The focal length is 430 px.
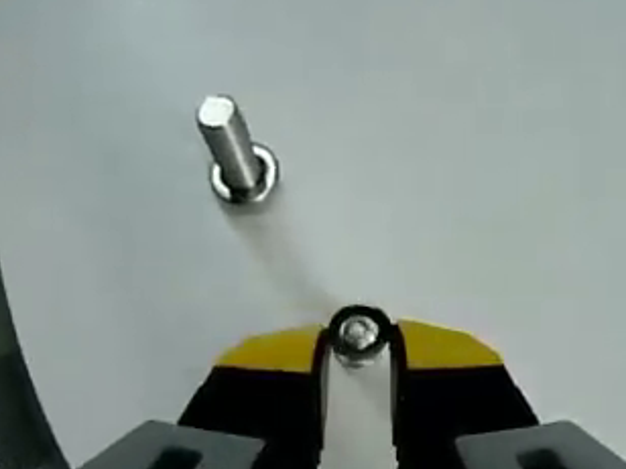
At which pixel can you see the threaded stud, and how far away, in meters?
(234, 149), 0.183 meters

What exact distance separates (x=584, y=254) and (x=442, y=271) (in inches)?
3.17

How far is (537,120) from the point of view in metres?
0.231

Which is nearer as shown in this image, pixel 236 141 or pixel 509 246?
pixel 236 141

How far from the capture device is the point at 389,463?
172 mm

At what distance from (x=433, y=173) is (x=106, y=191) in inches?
7.48

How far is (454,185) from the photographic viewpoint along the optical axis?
0.723ft

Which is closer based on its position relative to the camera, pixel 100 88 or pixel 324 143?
pixel 324 143

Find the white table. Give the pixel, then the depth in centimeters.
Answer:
[574,55], 24.9 centimeters

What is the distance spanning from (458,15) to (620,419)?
0.286 metres

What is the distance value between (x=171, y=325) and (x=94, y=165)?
11.7 cm

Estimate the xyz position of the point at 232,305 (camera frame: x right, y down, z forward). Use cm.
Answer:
(-3.9, 3.6, 20.7)

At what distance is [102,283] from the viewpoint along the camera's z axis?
215 millimetres

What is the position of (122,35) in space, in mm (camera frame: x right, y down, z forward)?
(-156, -150, 292)

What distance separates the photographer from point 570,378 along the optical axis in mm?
176

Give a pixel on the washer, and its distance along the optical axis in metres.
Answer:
(358,336), 0.130 metres

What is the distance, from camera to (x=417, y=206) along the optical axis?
0.218m

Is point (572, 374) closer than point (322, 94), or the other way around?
point (572, 374)

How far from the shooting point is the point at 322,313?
20.2 centimetres

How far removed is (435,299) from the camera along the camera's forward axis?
199 millimetres
